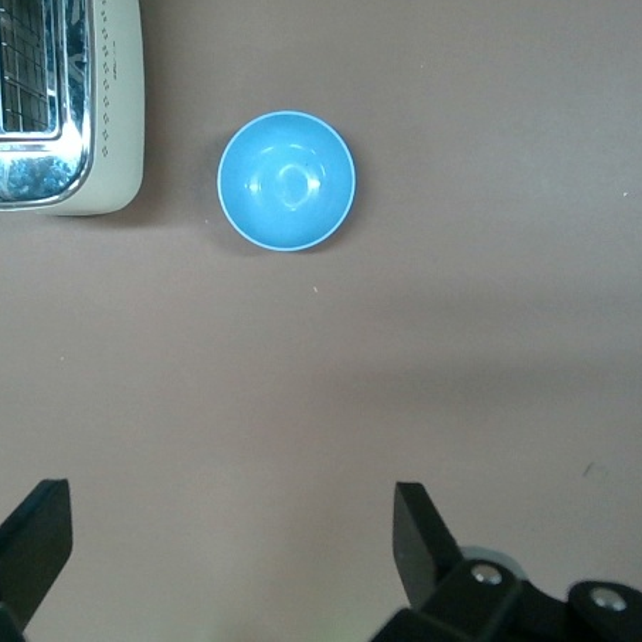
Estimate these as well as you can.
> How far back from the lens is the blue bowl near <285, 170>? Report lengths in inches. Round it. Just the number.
23
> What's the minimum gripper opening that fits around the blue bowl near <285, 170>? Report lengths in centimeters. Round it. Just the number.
14
